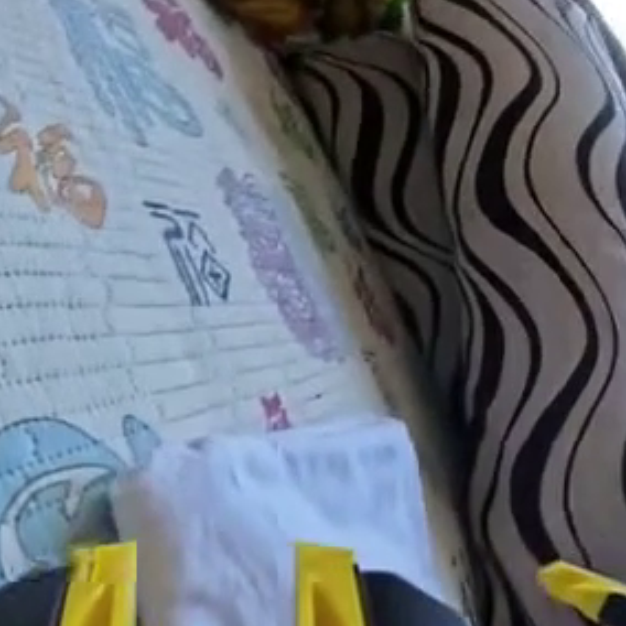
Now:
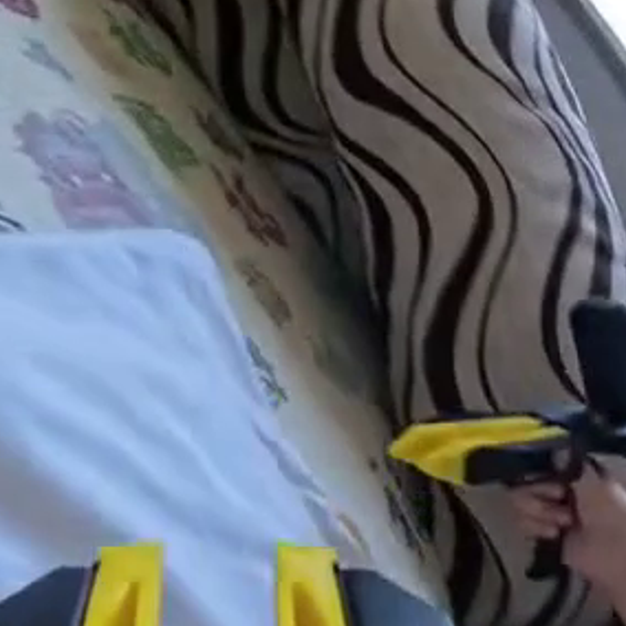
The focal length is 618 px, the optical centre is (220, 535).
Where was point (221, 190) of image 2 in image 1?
[350, 280]
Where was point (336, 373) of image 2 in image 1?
[428, 477]
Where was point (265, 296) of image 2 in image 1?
[383, 390]
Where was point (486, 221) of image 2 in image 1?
[590, 360]
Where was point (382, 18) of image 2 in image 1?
[528, 155]
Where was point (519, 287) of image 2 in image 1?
[607, 425]
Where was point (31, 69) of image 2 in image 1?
[223, 128]
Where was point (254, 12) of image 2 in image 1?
[396, 119]
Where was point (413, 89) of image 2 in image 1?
[546, 226]
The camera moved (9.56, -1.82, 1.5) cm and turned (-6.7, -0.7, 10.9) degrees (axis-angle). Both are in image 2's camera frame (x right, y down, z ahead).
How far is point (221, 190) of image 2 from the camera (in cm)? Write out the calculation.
Match in image 1: (350, 280)
Lens distortion: too large to triangulate
Depth by eye ≈ 63.0 cm
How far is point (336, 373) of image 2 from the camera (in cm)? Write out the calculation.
Match in image 1: (428, 477)
Lens distortion: too large to triangulate
Depth by eye ≈ 64.2 cm
